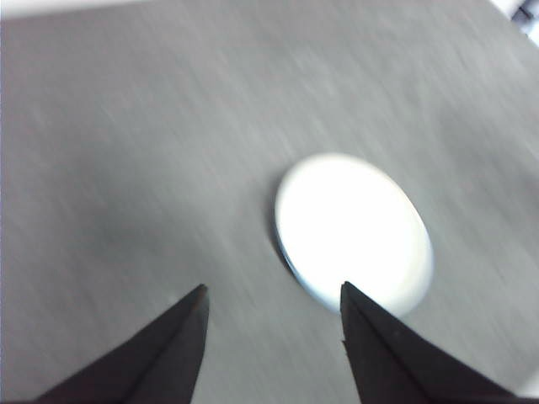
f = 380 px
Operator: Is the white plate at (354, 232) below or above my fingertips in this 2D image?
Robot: The white plate at (354, 232) appears above the fingertips in the 2D image.
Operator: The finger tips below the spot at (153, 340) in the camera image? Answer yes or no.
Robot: No.
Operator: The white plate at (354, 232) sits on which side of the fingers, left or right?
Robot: Right, as far as I can tell.
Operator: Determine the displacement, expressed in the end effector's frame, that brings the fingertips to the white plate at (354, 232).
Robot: Shift 10.1 centimeters to the right, 13.9 centimeters down and 34.4 centimeters forward.
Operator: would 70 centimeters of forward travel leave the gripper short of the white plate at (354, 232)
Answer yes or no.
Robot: No.
